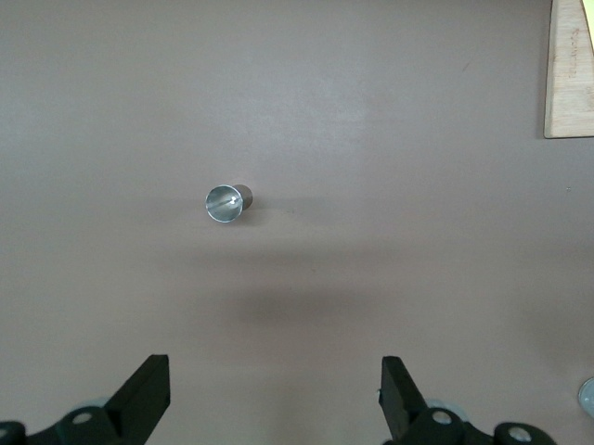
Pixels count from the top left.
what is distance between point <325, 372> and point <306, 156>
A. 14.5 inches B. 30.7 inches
A
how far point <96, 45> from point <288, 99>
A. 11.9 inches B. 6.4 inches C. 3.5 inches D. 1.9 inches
A
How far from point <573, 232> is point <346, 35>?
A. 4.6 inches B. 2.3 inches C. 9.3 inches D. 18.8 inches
D
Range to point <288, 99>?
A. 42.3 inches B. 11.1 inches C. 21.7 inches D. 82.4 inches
C
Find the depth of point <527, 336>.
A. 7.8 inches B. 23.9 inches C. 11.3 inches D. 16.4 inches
B
